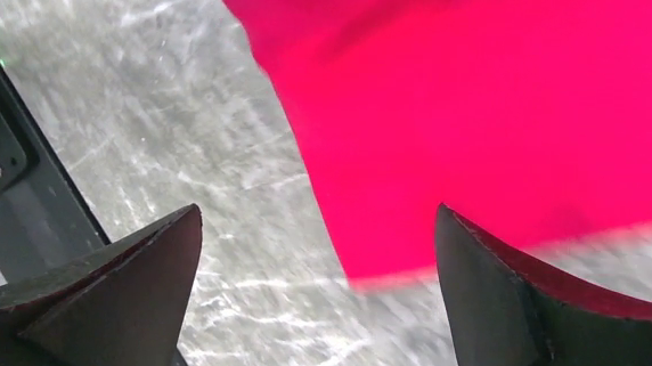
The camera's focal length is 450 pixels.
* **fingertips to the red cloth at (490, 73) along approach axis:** 10cm
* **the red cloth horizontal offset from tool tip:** right: 8cm
